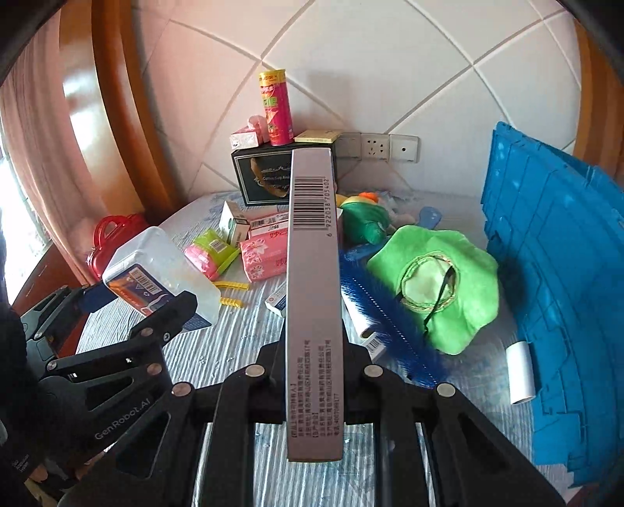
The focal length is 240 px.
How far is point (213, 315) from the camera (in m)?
0.168
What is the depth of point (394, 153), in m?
0.624
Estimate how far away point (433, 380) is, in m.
0.286
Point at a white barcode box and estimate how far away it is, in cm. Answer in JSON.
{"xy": [315, 403], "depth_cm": 6.3}
